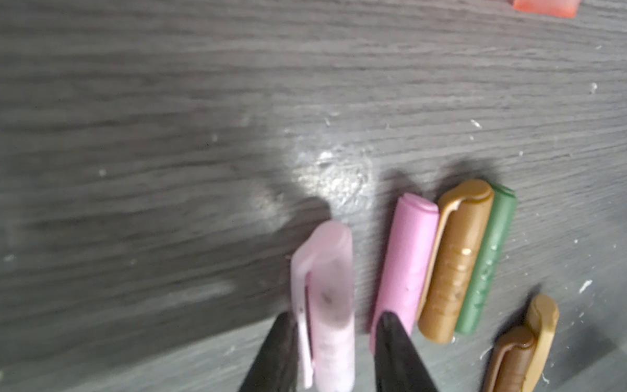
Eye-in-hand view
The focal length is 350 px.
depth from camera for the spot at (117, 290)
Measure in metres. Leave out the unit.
0.085

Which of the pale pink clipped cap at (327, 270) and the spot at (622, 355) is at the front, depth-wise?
pale pink clipped cap at (327, 270)

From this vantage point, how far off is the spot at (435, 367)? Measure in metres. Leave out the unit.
0.170

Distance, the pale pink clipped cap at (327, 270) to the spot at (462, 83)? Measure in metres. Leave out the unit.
0.062

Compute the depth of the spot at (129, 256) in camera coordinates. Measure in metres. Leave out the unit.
0.082

